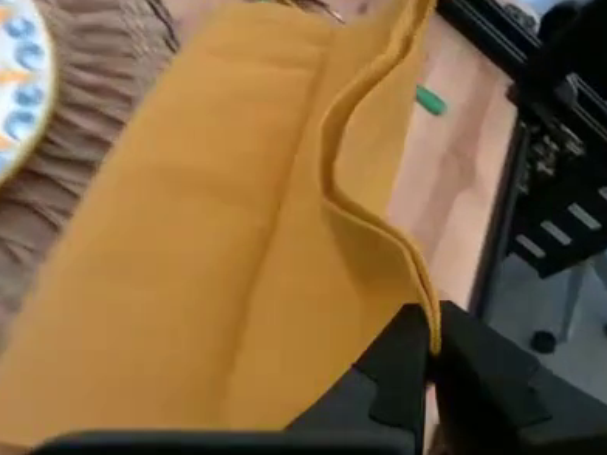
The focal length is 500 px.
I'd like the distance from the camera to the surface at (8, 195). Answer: 24.2 cm
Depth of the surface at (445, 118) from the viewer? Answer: 42.2 cm
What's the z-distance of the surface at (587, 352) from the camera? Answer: 138.5 cm
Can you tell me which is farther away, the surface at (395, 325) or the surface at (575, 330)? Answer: the surface at (575, 330)
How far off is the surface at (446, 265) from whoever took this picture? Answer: 34.2 cm
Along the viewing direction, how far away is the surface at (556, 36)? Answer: 46.8 cm
